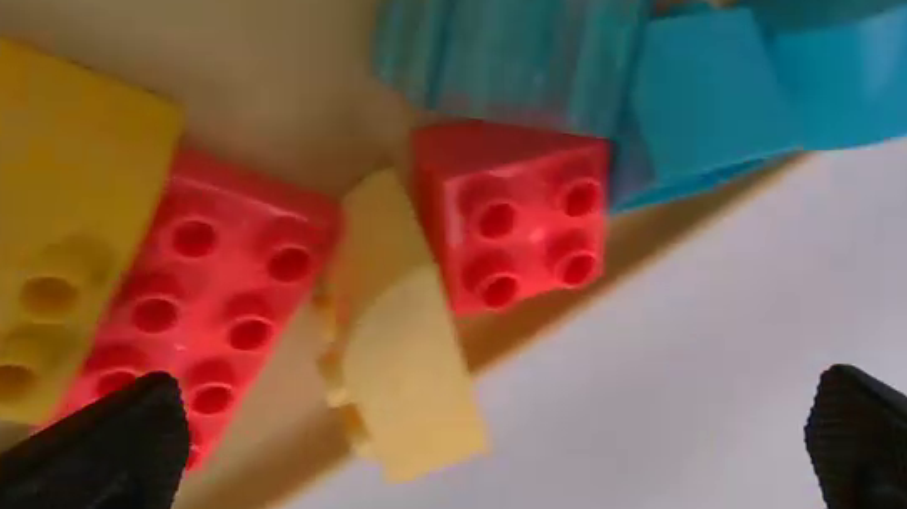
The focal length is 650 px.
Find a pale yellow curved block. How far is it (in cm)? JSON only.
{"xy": [408, 364], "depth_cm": 11.4}
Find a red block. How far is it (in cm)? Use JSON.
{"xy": [516, 216], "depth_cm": 11.8}
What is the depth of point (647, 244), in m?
0.157
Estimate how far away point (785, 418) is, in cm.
23.9
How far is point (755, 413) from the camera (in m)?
0.229
